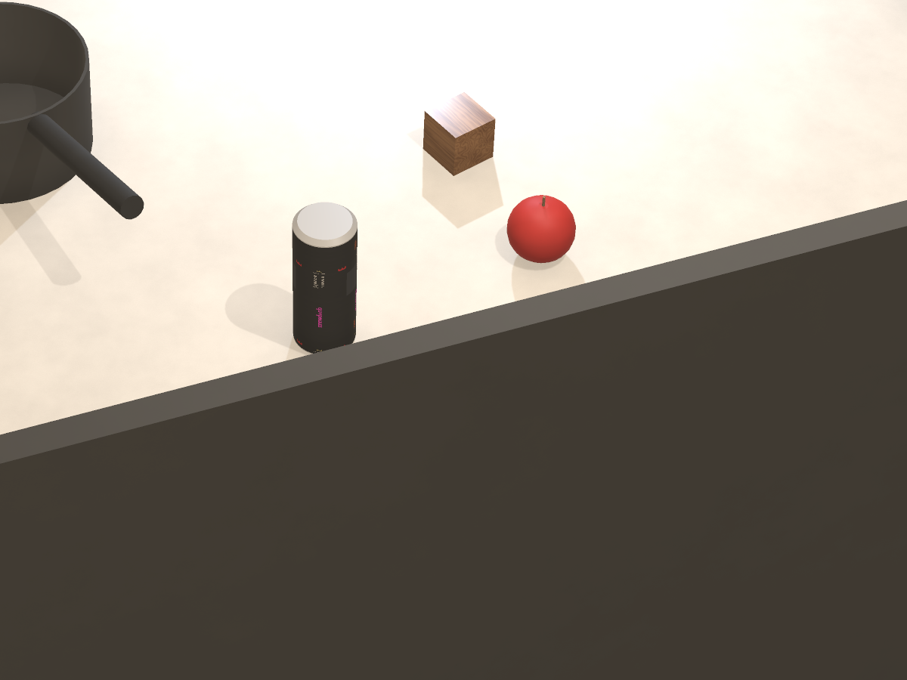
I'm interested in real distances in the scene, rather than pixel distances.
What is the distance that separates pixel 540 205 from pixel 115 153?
1.313 ft

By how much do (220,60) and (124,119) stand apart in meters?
0.122

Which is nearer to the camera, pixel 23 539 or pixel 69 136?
pixel 23 539

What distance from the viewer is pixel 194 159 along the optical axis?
2.296m

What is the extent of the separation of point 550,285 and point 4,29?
559mm

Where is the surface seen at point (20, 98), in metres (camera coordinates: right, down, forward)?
(-0.400, -0.223, 2.339)

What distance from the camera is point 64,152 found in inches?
84.32

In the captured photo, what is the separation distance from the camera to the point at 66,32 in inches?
89.84

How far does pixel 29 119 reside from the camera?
218.4cm

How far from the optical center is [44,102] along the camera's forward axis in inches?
92.00

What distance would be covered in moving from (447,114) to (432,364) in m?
0.897

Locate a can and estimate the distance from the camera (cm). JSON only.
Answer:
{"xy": [324, 276], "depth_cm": 205.8}

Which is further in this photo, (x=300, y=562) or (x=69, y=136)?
(x=69, y=136)

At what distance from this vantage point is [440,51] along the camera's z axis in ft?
7.930

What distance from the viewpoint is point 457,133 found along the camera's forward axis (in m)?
2.266

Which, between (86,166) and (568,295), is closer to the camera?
(568,295)

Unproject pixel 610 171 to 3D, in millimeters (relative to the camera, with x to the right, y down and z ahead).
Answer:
(143, -153, 2306)

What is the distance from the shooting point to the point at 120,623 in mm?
1466
